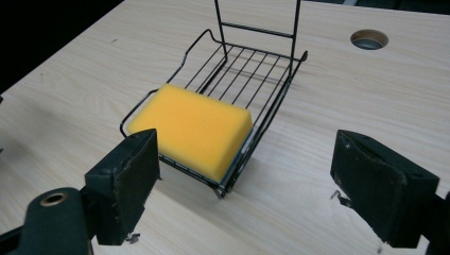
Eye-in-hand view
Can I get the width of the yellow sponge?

about 6.8 cm

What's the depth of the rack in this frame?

about 34.1 cm

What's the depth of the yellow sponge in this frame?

about 21.3 cm

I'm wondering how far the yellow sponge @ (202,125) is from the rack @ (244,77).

about 15.5 cm

